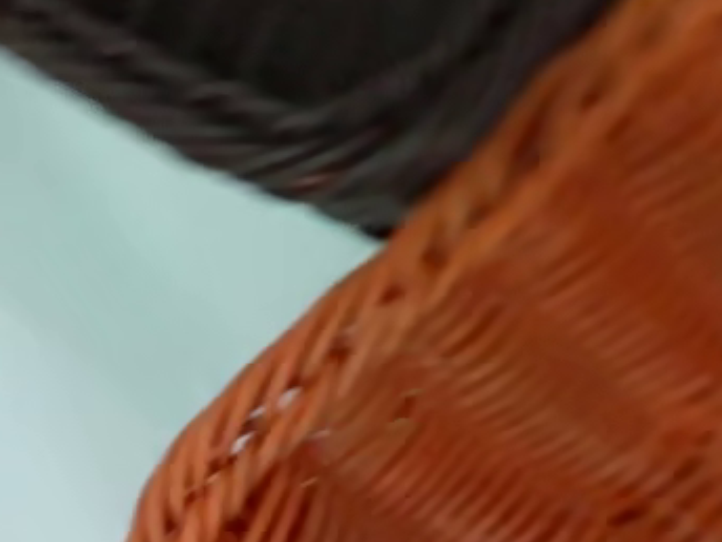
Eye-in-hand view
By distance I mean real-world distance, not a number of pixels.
the spot at (185, 204) / the spot at (61, 404) distance - 7.1 cm
range to the spot at (137, 238) - 39.2 cm
the spot at (80, 467) distance from viewpoint - 36.7 cm
